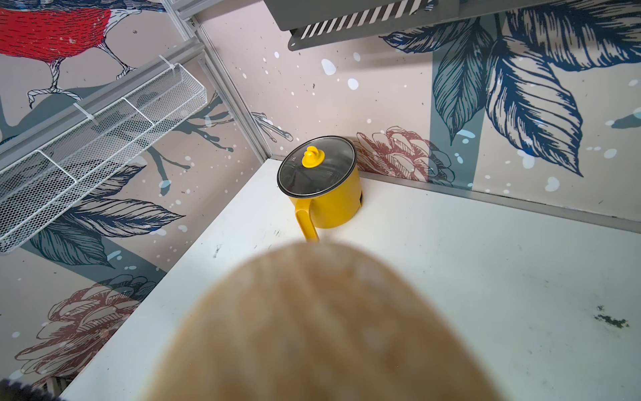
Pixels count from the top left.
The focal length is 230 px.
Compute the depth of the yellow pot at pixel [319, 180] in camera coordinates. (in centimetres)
42.8 centimetres.
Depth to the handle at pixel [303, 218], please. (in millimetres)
416 millimetres.
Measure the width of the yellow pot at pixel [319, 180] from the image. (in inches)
5.3 inches.
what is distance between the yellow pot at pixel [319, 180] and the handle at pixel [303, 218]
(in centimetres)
7.3 centimetres.
